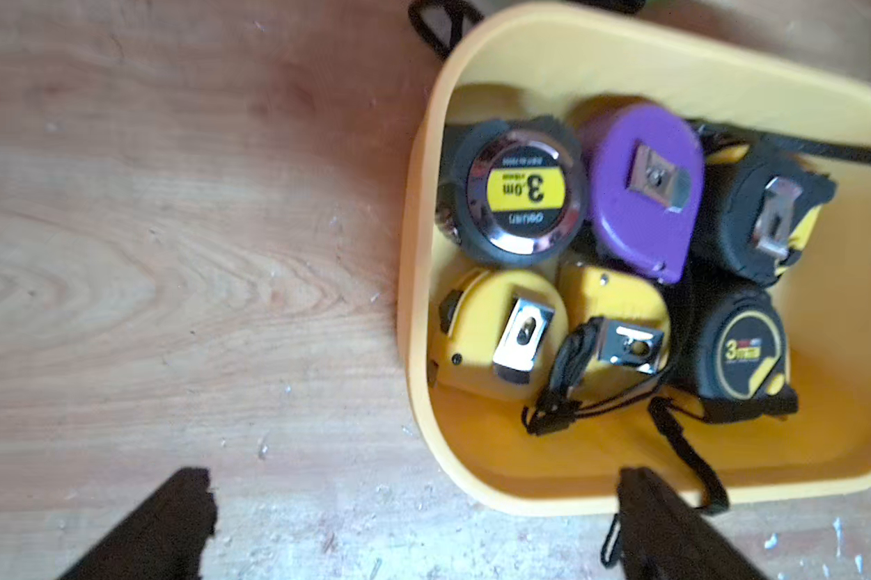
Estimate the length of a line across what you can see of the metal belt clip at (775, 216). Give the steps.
Actual span ≈ 3.7 cm
Opposite edges: (768, 254), (784, 177)
Span in the image = sqrt((784 - 768)^2 + (254 - 177)^2) = 79 px
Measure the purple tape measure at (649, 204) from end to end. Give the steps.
Actual span ≈ 7.9 cm
Opposite edges: (636, 104), (659, 281)
Span in the image = sqrt((659 - 636)^2 + (281 - 104)^2) = 178 px
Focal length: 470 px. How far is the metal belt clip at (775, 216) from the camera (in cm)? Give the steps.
Depth = focal length * actual span / span in the image = 470 * 3.7 / 79 = 22.0 cm
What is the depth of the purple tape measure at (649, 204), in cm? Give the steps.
Depth = focal length * actual span / span in the image = 470 * 7.9 / 178 = 20.9 cm
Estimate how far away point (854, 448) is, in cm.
21.6
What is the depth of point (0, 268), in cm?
17.5
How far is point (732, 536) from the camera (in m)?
0.263
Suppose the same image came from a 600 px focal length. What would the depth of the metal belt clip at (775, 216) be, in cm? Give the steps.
Depth = focal length * actual span / span in the image = 600 * 3.7 / 79 = 28.1 cm
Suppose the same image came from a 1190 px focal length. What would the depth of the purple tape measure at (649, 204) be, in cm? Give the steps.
Depth = focal length * actual span / span in the image = 1190 * 7.9 / 178 = 52.8 cm
